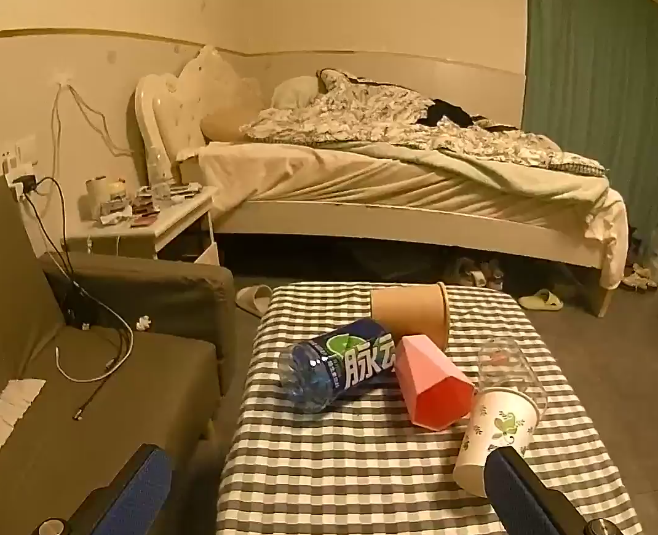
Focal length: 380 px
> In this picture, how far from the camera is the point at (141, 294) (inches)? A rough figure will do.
32in
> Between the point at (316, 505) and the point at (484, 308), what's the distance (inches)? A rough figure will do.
16in
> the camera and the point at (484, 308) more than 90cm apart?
nope
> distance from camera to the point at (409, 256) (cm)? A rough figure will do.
180cm
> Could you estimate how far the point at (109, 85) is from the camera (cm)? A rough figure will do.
116cm
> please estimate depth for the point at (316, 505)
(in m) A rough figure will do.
0.27m
